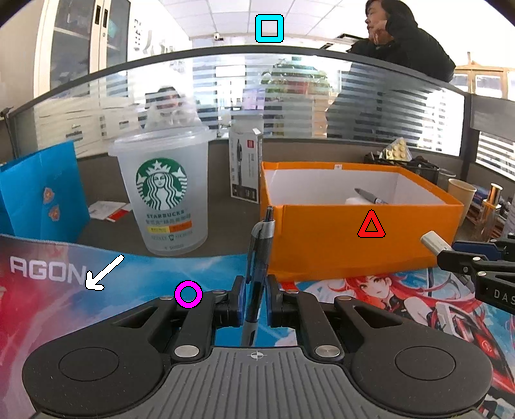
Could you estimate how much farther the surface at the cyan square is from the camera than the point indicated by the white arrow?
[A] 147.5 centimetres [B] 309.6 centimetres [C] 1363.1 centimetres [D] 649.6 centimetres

B

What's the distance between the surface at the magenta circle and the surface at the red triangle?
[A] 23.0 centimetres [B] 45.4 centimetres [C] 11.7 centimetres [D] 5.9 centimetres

A

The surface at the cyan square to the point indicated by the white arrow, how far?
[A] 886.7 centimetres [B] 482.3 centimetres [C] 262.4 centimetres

B

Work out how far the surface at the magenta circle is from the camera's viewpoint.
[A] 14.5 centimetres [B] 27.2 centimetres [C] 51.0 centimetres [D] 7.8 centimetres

B

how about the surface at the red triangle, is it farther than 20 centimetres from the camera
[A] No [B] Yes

B

